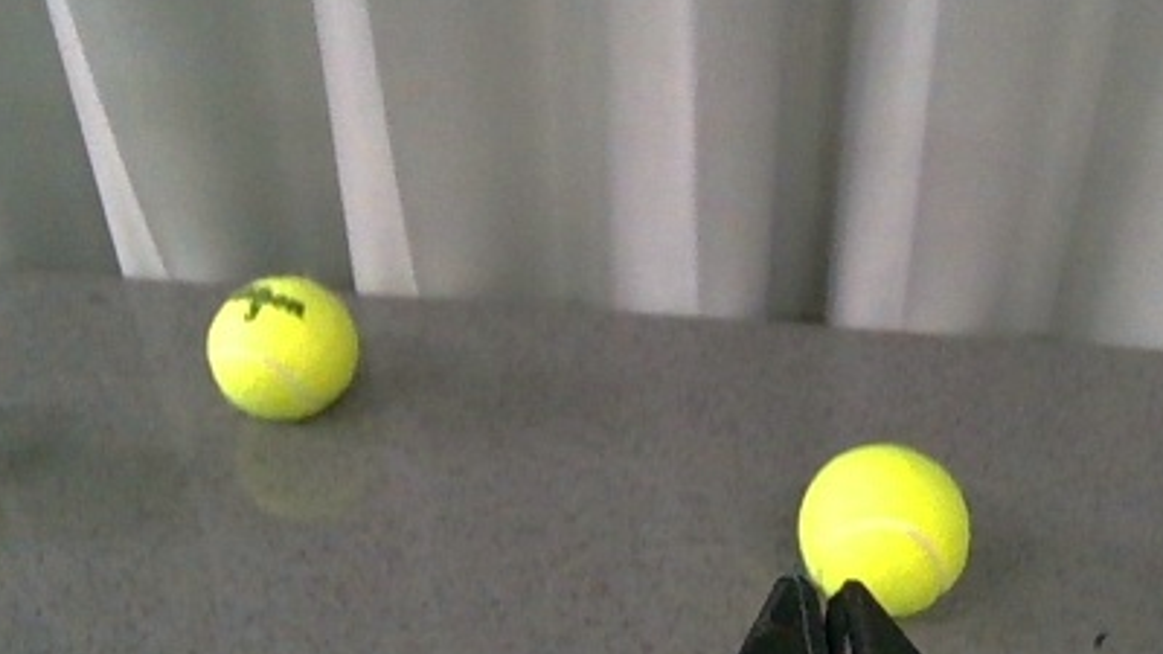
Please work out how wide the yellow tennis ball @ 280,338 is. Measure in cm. about 6.9 cm
